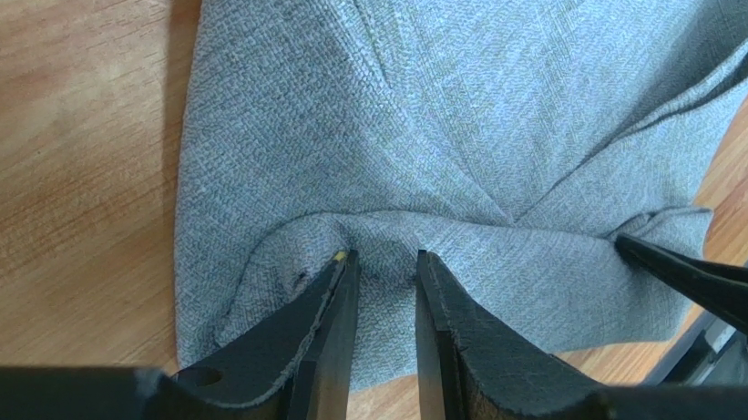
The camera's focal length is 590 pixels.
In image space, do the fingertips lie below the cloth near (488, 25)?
yes

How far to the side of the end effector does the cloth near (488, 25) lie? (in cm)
3.0 cm right

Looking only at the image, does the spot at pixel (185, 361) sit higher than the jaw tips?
no

